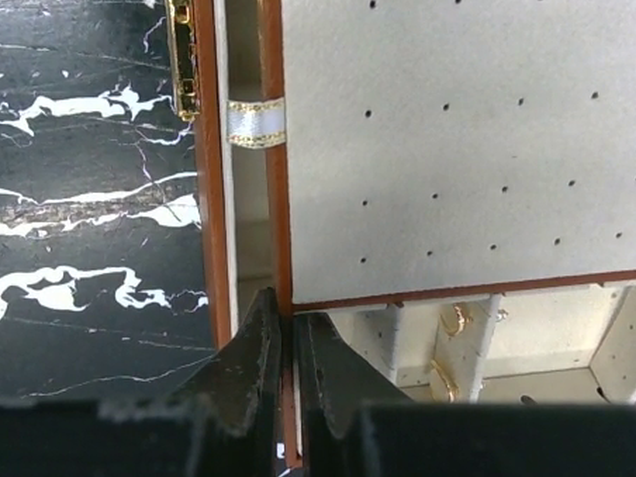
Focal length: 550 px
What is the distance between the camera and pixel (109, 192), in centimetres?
approx. 20.5 centimetres
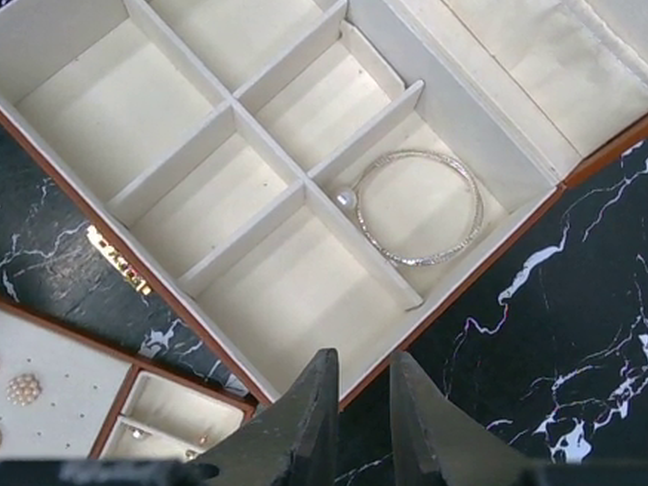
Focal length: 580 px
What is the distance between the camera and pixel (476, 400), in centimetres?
approx. 31.2 centimetres
